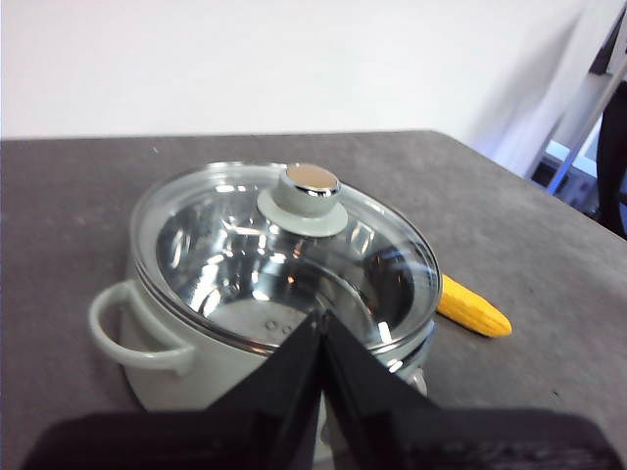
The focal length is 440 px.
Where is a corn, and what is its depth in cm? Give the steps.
Location: (472, 308)
Opposite edges: (463, 326), (481, 296)
Span in the image = √((481 − 463)² + (326 − 296)²) = 35 px
Physical span ≈ 4.1 cm
Depth = focal length × physical span / span in the image = 440 × 4.1 / 35 = 51.5 cm
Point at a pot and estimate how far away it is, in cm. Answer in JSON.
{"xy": [187, 376], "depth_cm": 27.3}
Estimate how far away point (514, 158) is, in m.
1.534
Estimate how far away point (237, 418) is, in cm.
5.6
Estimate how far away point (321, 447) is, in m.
0.301
